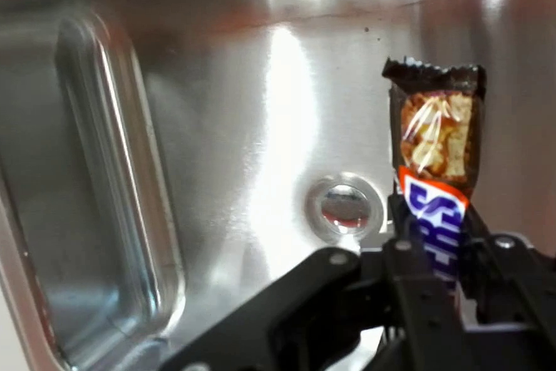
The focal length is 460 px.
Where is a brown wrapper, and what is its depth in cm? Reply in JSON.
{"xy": [437, 94], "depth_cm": 14.7}
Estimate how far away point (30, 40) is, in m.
0.316
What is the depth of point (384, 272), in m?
0.125
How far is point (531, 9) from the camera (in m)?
0.290
